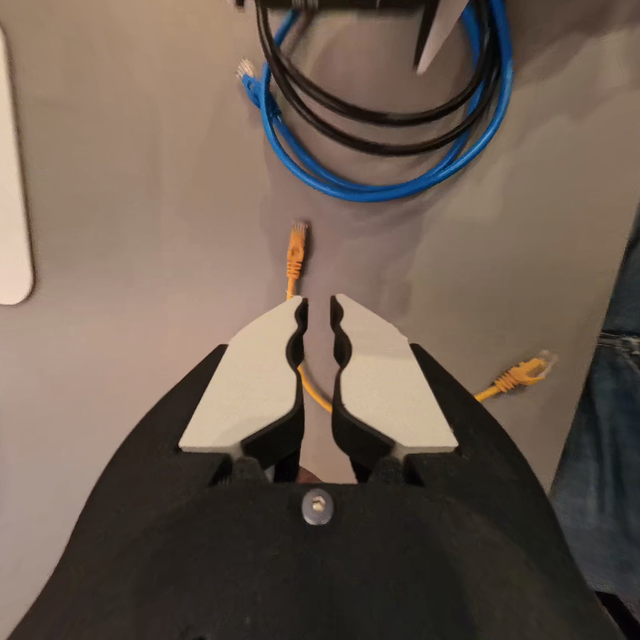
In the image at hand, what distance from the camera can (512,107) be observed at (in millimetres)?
171

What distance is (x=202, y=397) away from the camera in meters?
0.074

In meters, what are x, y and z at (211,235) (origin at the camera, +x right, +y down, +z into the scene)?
(-0.085, -0.067, 0.211)

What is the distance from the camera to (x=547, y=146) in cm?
17.2

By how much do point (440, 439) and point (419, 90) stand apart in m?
0.214

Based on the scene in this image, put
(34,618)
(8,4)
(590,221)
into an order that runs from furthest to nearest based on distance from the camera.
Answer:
1. (8,4)
2. (590,221)
3. (34,618)

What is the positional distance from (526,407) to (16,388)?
459 millimetres

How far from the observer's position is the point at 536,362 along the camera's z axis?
186 mm

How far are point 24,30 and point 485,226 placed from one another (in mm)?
366

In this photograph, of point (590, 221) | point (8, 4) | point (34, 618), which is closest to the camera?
point (34, 618)

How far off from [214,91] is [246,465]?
24.3cm

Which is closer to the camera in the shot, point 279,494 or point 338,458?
point 279,494

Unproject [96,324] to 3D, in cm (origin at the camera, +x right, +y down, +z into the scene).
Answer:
(-19.9, 0.4, 23.8)

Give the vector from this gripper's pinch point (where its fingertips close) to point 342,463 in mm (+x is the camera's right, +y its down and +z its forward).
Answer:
(19, 135, 91)

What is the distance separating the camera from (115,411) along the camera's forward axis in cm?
25.4

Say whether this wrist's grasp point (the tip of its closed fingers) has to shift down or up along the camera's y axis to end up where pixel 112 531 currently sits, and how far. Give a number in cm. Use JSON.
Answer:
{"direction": "down", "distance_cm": 4.9}

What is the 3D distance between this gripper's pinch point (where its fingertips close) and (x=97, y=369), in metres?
0.237

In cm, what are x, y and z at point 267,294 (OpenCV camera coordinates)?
(-4.2, -2.1, 21.4)

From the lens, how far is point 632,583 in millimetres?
207

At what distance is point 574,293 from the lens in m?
0.185

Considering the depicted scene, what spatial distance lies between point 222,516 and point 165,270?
0.219 meters

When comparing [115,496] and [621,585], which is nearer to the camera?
[115,496]

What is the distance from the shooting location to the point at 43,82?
0.205 m

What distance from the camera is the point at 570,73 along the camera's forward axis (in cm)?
16.4

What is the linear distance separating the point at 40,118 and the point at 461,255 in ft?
1.112

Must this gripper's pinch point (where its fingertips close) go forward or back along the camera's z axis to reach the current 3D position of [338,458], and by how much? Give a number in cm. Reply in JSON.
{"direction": "forward", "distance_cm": 9.1}

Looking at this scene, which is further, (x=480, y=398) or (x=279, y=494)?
(x=480, y=398)
